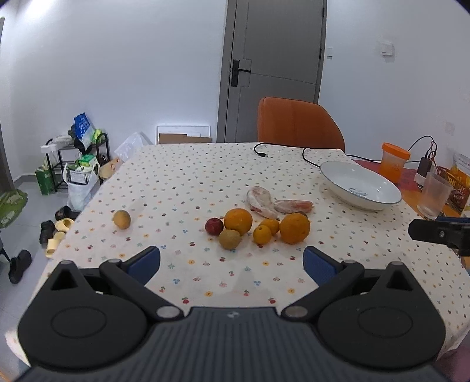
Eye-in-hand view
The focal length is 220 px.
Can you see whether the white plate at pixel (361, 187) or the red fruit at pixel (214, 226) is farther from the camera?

white plate

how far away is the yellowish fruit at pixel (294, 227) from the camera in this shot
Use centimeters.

28.4

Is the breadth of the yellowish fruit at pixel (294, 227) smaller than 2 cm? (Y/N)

N.

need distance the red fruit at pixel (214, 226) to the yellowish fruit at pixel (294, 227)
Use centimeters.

10.8

